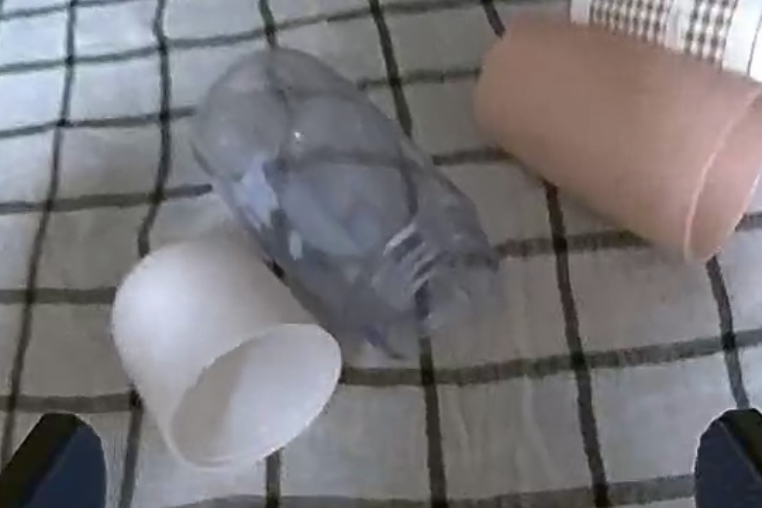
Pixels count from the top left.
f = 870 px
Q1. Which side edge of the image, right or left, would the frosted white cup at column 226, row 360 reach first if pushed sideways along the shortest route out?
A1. left

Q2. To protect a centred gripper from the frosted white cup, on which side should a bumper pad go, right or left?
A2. left

